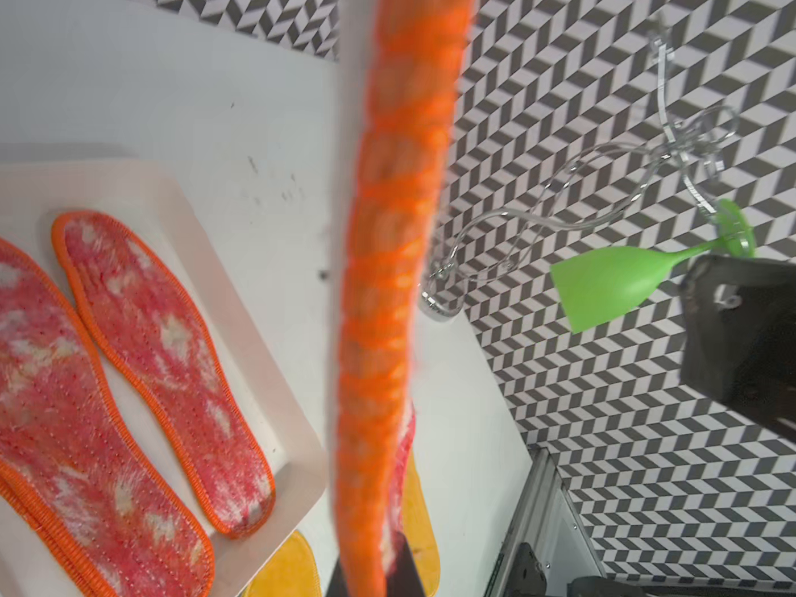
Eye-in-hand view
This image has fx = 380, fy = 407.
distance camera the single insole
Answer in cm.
27.8
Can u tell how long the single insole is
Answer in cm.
25.4
